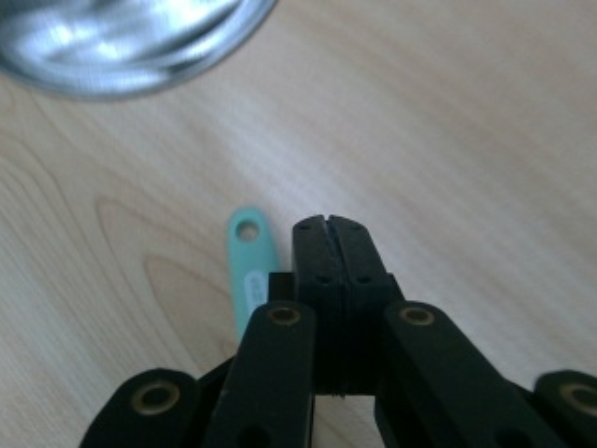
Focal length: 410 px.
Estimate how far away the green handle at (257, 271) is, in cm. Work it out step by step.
True span ≈ 1.6 cm
Endpoints: (230, 274), (279, 269)
Span in the image = √((279 - 230)² + (274 - 269)²) = 49 px
Distance from the camera = focal length × true span / span in the image = 410 × 1.6 / 49 = 13.4 cm
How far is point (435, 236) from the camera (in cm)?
13.9
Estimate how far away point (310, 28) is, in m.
0.160
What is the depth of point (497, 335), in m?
0.131
